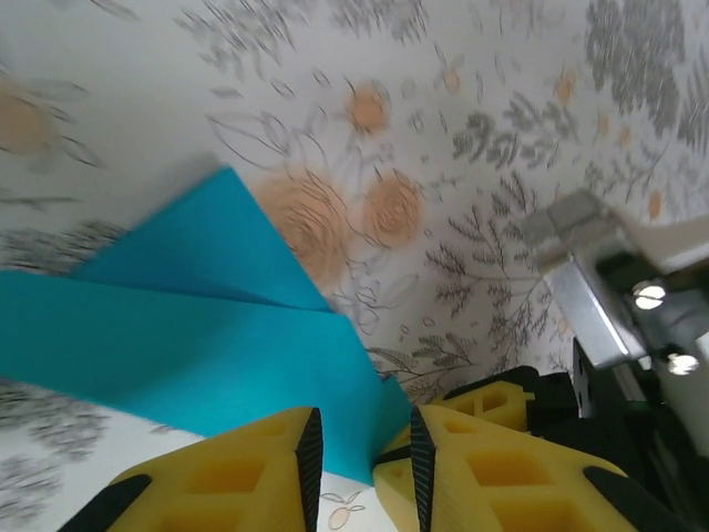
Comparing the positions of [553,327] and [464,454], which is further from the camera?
[553,327]

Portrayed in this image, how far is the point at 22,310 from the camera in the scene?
9.7 centimetres

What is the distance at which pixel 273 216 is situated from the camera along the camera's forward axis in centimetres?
13.8

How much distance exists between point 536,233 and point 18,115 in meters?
0.134

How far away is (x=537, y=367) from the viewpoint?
0.756 ft

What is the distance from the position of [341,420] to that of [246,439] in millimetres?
84

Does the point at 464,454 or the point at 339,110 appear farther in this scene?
the point at 339,110

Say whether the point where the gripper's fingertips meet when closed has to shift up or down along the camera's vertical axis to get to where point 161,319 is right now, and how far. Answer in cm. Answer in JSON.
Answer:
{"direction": "up", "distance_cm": 2.0}

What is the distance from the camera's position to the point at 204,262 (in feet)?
0.400

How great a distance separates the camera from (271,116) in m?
0.135

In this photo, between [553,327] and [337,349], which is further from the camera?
[553,327]

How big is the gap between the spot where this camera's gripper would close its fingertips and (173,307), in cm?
6.2

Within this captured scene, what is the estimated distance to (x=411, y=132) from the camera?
17.0cm

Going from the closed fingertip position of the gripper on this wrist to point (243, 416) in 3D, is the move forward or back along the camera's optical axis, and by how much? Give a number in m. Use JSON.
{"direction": "forward", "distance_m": 0.039}

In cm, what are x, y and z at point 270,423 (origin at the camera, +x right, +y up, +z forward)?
(-1.7, -3.0, 8.1)

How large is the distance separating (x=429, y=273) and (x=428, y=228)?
0.018 m

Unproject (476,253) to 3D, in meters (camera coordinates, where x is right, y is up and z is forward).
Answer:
(0.054, 0.006, 0.196)

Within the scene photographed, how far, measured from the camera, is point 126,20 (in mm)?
111

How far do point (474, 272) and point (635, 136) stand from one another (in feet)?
0.603

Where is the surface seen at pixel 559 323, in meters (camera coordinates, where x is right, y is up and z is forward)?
(0.113, -0.032, 0.242)

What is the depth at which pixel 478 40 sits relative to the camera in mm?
190

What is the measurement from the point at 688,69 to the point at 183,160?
395 millimetres

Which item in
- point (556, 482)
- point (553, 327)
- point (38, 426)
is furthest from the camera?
point (553, 327)

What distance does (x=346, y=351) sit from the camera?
0.502 feet

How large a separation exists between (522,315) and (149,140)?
184mm

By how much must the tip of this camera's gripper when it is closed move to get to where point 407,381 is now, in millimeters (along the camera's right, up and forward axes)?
(18, -12, 81)

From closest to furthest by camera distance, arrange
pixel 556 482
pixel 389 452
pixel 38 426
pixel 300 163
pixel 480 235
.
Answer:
pixel 556 482 < pixel 38 426 < pixel 300 163 < pixel 389 452 < pixel 480 235
